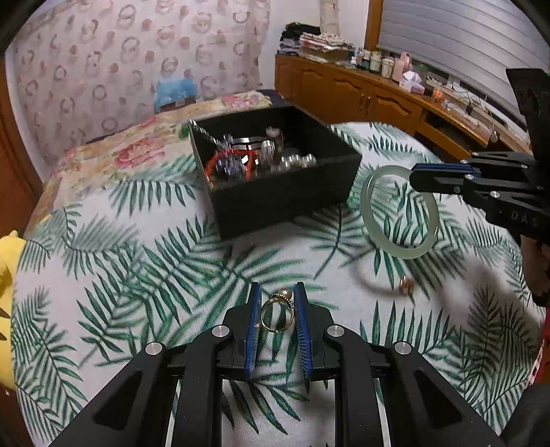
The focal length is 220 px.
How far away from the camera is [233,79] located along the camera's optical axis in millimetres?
1664

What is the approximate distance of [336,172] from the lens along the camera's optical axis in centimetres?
17.2

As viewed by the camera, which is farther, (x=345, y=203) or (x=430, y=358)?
(x=345, y=203)

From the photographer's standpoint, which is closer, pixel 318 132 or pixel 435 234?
pixel 435 234

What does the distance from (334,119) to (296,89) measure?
52.7 cm

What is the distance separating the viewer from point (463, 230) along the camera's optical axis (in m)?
0.201

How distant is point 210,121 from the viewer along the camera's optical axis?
215 millimetres

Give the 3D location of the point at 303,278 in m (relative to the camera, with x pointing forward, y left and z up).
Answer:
(0.159, -0.021, -0.041)

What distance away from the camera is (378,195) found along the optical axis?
0.738 feet

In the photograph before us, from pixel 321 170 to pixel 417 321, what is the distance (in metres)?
0.142

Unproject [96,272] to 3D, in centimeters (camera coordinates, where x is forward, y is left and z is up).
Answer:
(14.8, 16.3, -4.1)

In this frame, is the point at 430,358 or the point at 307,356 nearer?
the point at 307,356

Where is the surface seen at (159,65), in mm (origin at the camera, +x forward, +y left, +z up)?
(1273, 945, 1310)

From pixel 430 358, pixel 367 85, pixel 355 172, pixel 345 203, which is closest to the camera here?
pixel 430 358

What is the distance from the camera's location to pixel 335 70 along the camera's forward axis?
1250 millimetres

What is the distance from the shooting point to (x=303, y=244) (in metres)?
0.179

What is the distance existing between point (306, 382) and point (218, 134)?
0.244 meters

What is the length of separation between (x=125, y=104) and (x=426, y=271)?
2079mm

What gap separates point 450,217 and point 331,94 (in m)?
1.519

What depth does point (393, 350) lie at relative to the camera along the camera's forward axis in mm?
63

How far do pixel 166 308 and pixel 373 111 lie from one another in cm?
144.7

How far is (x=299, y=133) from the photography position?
0.248 metres

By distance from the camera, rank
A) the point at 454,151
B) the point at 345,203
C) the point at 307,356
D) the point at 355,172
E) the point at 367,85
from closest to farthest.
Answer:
the point at 307,356, the point at 355,172, the point at 345,203, the point at 454,151, the point at 367,85
